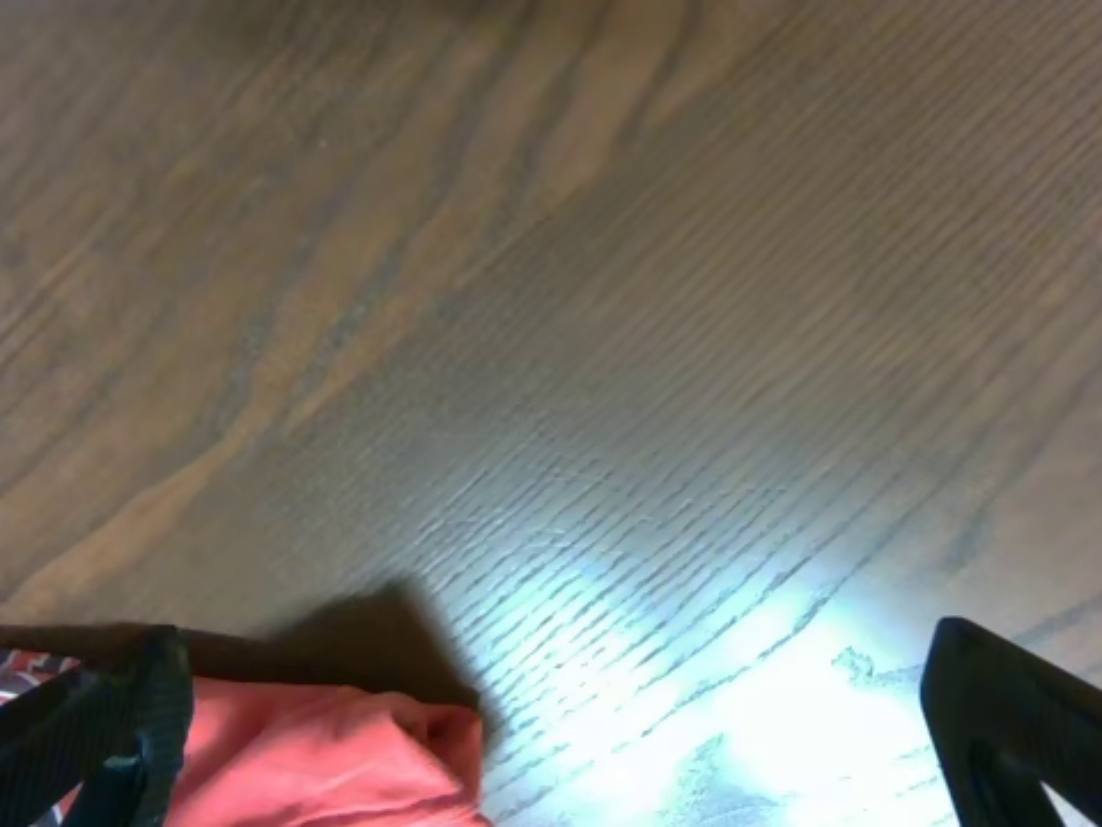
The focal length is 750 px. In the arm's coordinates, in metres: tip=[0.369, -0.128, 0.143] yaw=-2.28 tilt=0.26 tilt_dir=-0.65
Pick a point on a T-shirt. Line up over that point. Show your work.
T-shirt: pixel (306, 754)
Where the gripper would land: (561, 436)
Gap right in the image ~ -0.089 m
Gap up in the image ~ -0.114 m
Image right, in the arm's axes = (cos(yaw), sin(yaw)) = (cos(-2.28), sin(-2.28)) = (-0.651, -0.759)
Image up, in the arm's axes = (-sin(yaw), cos(yaw)) = (0.759, -0.651)
Move = gap right * image right + gap up * image up = -0.089 * (-0.651, -0.759) + (-0.114) * (0.759, -0.651) = (-0.029, 0.142) m
Target = tip + move = (0.369, -0.128) + (-0.029, 0.142) = (0.340, 0.014) m
Length of the move = sqrt((-0.029)**2 + 0.142**2) = 0.145 m
Lined up to begin with (within 0.02 m)? 0.145 >= 0.02, so no
